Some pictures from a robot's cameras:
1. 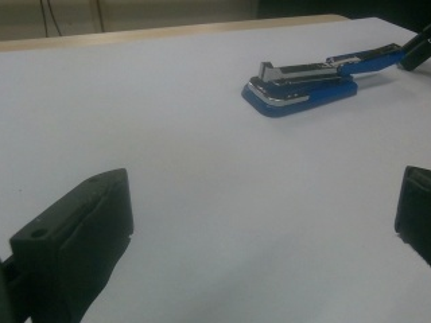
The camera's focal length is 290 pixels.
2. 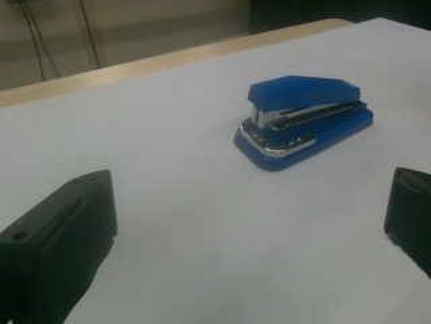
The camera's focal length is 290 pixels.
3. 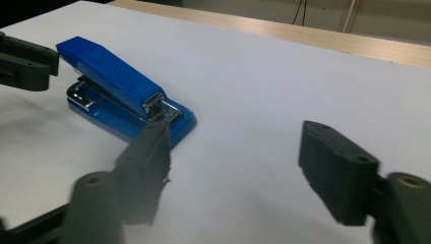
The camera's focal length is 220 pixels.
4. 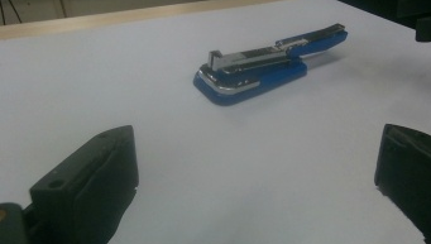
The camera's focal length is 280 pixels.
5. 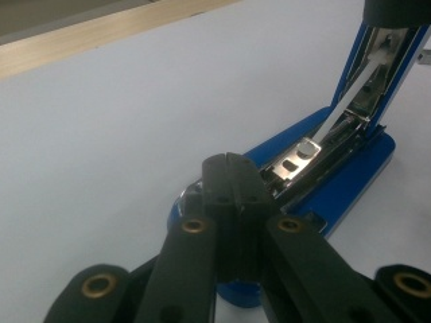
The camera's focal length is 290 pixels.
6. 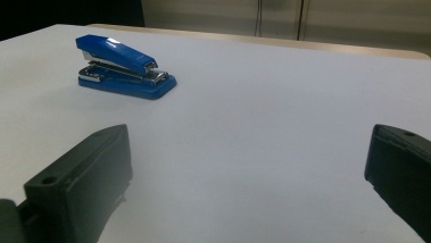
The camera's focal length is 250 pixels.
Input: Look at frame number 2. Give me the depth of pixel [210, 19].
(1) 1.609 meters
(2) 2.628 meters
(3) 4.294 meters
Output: 1
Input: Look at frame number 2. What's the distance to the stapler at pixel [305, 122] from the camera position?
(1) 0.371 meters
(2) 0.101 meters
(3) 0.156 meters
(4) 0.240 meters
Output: 4
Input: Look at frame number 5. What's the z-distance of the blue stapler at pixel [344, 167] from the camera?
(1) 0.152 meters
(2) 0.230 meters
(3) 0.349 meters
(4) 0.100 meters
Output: 1
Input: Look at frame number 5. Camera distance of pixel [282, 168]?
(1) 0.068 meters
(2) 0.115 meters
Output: 2
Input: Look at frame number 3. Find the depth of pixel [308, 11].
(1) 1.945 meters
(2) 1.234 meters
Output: 2
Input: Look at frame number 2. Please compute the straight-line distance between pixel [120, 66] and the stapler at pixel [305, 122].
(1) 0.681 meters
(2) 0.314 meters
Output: 2
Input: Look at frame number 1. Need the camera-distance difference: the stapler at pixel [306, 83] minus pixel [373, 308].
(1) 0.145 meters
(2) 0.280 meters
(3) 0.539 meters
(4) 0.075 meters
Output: 1
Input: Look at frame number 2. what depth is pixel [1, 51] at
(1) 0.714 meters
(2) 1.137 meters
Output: 2
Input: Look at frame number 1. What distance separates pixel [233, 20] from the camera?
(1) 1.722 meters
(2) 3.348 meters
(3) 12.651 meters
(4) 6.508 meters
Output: 1
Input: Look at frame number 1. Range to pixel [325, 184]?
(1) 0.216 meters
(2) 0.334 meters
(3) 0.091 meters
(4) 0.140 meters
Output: 1
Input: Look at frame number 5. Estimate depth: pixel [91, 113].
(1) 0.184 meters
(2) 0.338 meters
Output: 1
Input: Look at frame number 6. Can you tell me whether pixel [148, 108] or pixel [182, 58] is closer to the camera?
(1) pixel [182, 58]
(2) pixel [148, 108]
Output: 2
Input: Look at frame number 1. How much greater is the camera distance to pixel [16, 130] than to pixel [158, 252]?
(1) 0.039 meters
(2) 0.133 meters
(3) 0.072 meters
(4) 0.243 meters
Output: 3
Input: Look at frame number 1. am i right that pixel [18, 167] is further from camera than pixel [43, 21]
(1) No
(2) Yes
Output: 1
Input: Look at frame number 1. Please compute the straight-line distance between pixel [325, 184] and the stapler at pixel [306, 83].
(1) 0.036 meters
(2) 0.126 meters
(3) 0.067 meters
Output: 2
